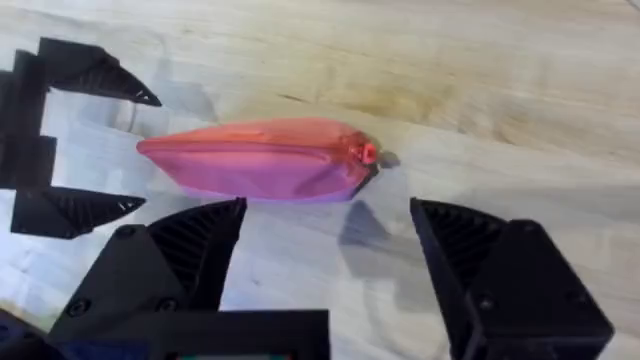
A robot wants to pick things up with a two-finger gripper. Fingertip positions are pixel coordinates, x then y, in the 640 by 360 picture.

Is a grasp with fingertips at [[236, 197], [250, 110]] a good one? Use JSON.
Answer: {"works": true}

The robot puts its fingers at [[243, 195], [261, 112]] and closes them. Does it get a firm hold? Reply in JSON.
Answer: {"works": true}

